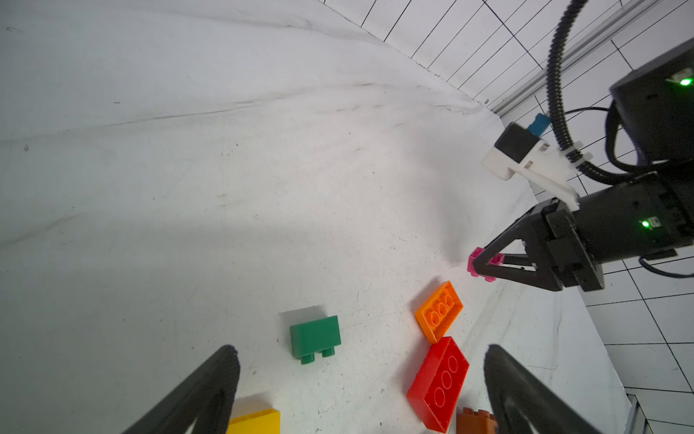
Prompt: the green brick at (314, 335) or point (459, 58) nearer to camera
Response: The green brick at (314, 335).

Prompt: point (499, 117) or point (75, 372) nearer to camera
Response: Point (75, 372).

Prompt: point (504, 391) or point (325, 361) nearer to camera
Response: Point (504, 391).

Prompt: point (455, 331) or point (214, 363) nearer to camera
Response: Point (214, 363).

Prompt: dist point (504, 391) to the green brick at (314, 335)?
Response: 11.9 centimetres.

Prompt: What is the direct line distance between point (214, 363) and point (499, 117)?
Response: 86.4 centimetres.

